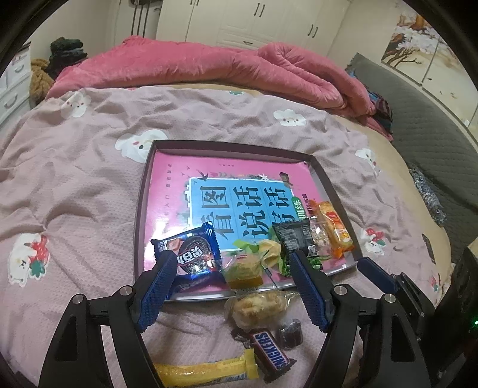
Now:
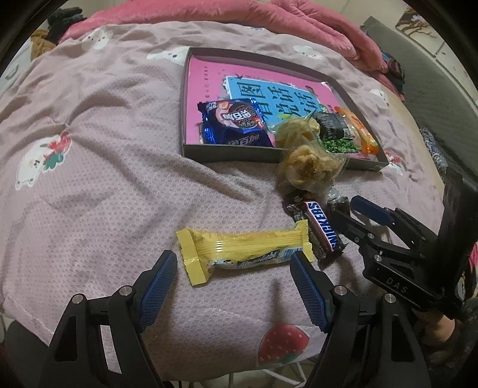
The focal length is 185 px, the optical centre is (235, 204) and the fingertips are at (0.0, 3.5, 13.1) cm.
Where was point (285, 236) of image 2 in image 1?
[227, 368]
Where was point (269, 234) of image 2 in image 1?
[211, 368]
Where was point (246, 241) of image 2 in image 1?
[189, 375]
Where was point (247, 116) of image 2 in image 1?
[198, 255]
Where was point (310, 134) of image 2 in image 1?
[260, 278]
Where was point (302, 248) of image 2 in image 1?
[245, 372]
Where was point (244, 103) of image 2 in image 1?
[197, 236]
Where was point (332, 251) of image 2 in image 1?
[277, 370]
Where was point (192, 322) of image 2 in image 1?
out of view
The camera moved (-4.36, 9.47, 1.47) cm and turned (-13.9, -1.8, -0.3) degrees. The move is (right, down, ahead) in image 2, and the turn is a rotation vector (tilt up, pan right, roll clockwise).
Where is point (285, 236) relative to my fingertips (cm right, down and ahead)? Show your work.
In image 1: (227, 368)
Lens distortion: too large to triangulate
Depth by eye ≈ 13.9 cm
Right of the camera ≈ 3.9 cm
Down from the camera ≈ 2.5 cm
Offset = (right, down, depth) - fingertips = (3.9, 2.5, 13.9) - (0.0, 3.5, 13.1) = (3.9, -1.0, 0.8) cm
Between the fingers? maybe
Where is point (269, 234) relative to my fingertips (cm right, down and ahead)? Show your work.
In image 1: (211, 368)
Lens distortion: too large to triangulate
Depth by eye ≈ 13.5 cm
Right of the camera ≈ 2.6 cm
Down from the camera ≈ 2.3 cm
Offset = (right, down, depth) - fingertips = (2.6, 2.3, 13.5) - (0.0, 3.5, 13.1) = (2.6, -1.2, 0.4) cm
Between the fingers? maybe
